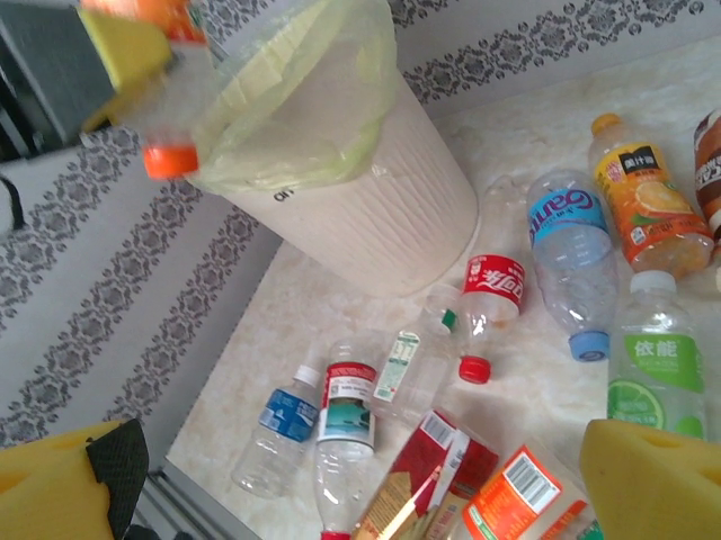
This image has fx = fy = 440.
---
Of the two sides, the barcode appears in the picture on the right.
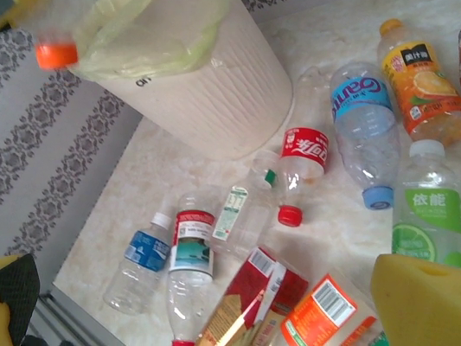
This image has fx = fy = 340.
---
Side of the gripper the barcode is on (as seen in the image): right
